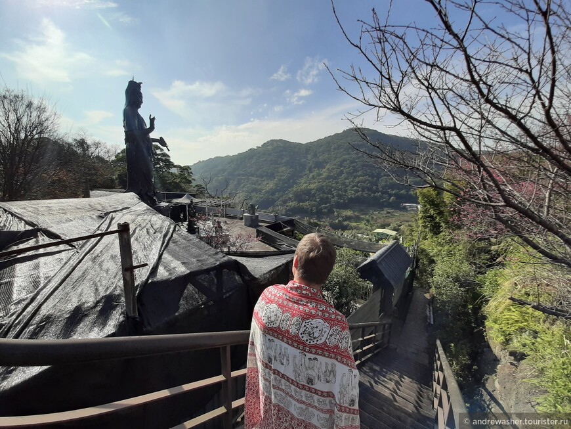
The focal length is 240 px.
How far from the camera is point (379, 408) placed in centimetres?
352

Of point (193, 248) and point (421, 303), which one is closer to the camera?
point (193, 248)

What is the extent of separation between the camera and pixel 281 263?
3627mm

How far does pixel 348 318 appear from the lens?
498cm

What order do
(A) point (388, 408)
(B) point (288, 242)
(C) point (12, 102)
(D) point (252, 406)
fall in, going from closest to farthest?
(D) point (252, 406) → (A) point (388, 408) → (B) point (288, 242) → (C) point (12, 102)

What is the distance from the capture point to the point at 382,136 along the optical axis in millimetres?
3340

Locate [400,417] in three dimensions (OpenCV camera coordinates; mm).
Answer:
(1656, 2932, 3451)

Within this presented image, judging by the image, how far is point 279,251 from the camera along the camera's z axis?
4.78 metres

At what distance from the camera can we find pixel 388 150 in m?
2.30

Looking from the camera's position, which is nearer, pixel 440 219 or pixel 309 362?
pixel 309 362

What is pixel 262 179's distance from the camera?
2677 inches

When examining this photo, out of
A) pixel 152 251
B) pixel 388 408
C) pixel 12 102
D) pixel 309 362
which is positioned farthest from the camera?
pixel 12 102

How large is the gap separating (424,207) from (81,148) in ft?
84.0

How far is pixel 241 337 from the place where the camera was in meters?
1.34

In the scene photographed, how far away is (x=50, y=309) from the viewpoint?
176 centimetres

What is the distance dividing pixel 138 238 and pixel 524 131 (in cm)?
387

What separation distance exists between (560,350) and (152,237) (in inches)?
213

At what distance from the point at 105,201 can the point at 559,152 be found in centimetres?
748

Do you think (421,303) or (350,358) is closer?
(350,358)

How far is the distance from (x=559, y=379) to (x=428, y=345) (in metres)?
5.06

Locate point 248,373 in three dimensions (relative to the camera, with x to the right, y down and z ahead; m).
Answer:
(-0.20, 0.84, 1.26)

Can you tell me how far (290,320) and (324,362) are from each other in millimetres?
216

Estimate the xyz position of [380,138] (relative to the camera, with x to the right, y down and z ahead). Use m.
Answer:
(0.98, -0.79, 2.48)
